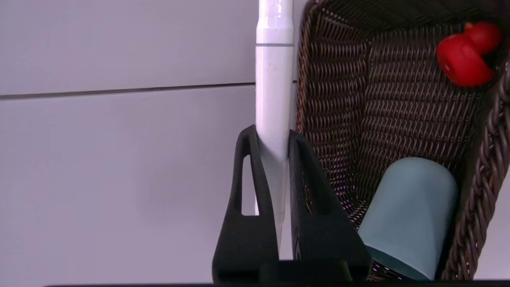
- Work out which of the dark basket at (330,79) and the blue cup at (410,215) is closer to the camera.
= blue cup
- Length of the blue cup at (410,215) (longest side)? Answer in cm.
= 11.6
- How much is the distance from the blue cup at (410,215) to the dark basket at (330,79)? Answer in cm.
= 17.4
